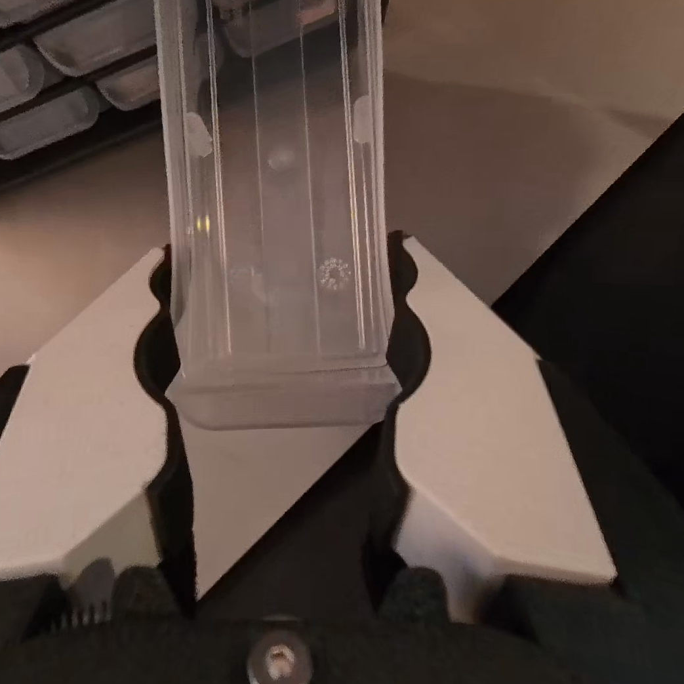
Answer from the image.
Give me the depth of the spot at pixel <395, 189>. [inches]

about 10.8in

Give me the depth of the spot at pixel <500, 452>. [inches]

about 3.1in

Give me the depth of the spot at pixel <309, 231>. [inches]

about 5.8in

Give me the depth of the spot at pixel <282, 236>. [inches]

about 5.8in

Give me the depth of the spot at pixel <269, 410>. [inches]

about 5.2in

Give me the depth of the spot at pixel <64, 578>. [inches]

about 2.4in

